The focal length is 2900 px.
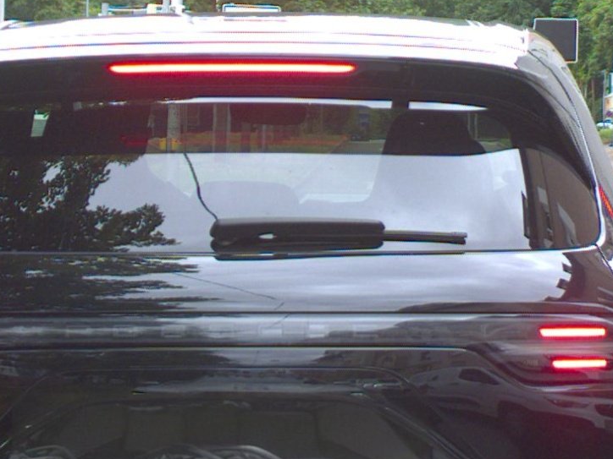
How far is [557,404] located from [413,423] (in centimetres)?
25

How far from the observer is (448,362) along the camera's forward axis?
4.96 m

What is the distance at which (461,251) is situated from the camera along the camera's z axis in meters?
4.94

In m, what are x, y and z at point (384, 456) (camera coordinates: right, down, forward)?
(0.13, 0.37, 4.82)

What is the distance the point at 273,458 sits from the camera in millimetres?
4892

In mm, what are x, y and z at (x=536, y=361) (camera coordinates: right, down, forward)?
(388, 222, 4899)

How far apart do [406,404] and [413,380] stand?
0.14 ft

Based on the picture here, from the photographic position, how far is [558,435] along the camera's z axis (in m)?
4.87

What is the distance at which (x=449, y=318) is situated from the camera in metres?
4.90

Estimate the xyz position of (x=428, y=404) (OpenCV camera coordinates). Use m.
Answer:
(0.20, 0.29, 4.87)

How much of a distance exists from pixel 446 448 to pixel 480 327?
0.24 m

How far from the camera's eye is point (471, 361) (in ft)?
16.1

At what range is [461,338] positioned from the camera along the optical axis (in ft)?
16.3

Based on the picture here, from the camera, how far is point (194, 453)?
16.2 feet

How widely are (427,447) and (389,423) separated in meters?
0.09

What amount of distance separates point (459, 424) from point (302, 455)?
27 cm

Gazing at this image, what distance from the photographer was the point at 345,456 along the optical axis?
492 centimetres
